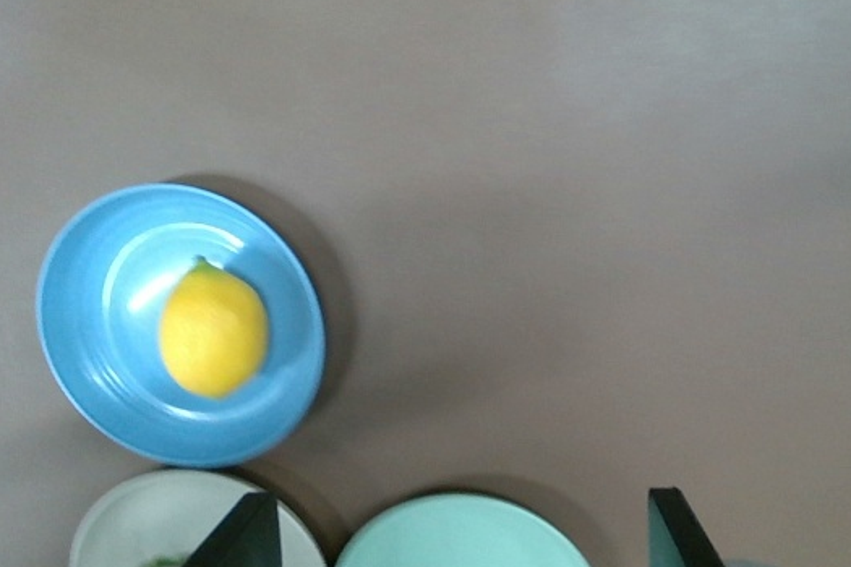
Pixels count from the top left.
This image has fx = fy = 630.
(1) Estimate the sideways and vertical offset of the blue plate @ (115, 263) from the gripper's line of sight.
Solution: Translate 9.8 inches left and 1.4 inches up.
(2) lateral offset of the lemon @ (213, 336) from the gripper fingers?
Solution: 6.5 inches left, approximately.
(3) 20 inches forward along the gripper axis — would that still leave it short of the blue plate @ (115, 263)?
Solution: no
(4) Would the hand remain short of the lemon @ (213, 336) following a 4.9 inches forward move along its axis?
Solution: yes
